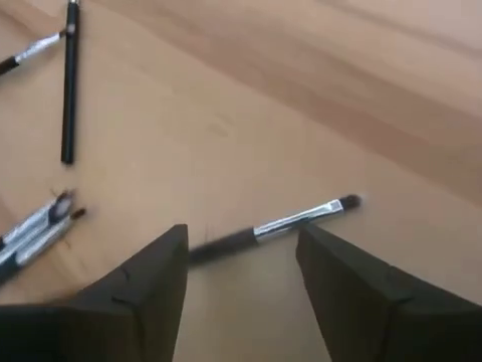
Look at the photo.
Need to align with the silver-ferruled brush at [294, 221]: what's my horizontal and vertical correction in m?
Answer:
0.016 m to the right, 0.004 m up
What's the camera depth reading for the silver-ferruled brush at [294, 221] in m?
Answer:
0.111 m
